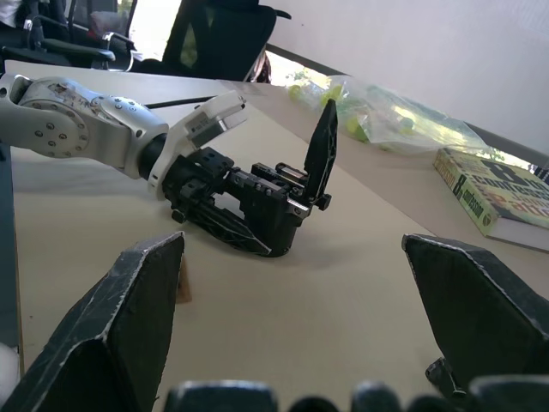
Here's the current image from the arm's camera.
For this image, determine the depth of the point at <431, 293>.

89 mm

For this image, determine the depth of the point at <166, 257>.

87 mm

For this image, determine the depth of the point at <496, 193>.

477 mm

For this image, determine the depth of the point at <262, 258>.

282 mm

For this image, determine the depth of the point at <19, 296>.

204 mm

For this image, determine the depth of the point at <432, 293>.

89 mm

